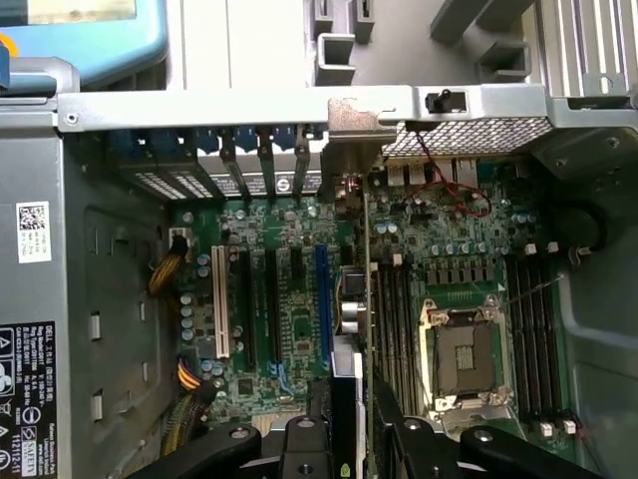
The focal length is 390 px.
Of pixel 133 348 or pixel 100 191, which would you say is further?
pixel 133 348

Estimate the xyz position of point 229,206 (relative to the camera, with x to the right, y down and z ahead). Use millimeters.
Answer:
(-72, -31, 320)

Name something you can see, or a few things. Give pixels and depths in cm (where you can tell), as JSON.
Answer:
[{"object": "bright bare-metal bracket", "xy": [354, 119]}, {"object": "gpu", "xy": [346, 383]}, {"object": "motherboard", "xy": [300, 330], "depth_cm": 31.7}]

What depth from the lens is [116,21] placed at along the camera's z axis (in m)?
0.300

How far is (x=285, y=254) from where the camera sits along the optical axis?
1.053ft

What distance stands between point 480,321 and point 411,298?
0.211 feet

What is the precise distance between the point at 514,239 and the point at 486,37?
193 mm

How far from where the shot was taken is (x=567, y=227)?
32.4 cm

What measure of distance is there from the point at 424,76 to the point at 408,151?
0.115 m

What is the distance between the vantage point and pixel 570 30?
0.382 meters

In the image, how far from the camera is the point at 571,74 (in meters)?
0.378

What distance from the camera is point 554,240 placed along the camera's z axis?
0.340 meters

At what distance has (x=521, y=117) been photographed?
187 mm

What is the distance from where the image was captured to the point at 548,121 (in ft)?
0.644

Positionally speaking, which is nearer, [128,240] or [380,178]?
[128,240]

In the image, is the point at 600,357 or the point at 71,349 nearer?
the point at 71,349

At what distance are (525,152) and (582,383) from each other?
7.73 inches

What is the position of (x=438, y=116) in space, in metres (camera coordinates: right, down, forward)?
(0.056, -0.060, 0.183)
